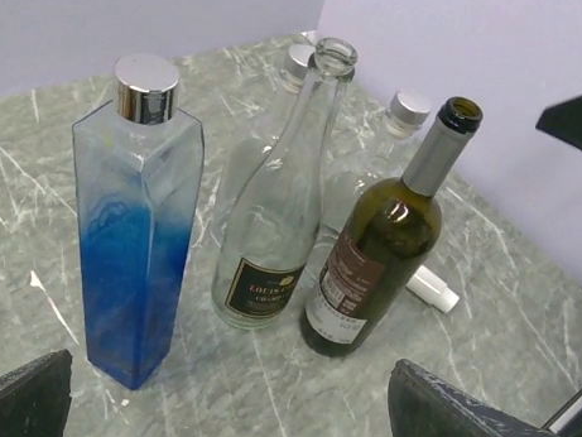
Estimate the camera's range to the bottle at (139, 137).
I'd estimate 11.5 inches.
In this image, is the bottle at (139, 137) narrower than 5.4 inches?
Yes.
